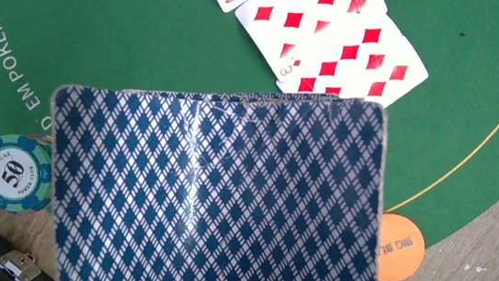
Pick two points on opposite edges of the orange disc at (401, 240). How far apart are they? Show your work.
Actual size ≈ 4.5 cm
Endpoints: (401, 216), (401, 280)
Size in the image = 280 - 216 = 64 px
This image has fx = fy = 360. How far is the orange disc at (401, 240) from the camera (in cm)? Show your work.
Depth = focal length · actual size / size in the image = 360 · 4.5 / 64 = 25.3 cm
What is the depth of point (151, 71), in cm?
25.9
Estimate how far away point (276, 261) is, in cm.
6.0
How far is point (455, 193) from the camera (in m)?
0.247
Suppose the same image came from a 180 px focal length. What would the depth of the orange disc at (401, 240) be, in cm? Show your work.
Depth = focal length · actual size / size in the image = 180 · 4.5 / 64 = 12.7 cm
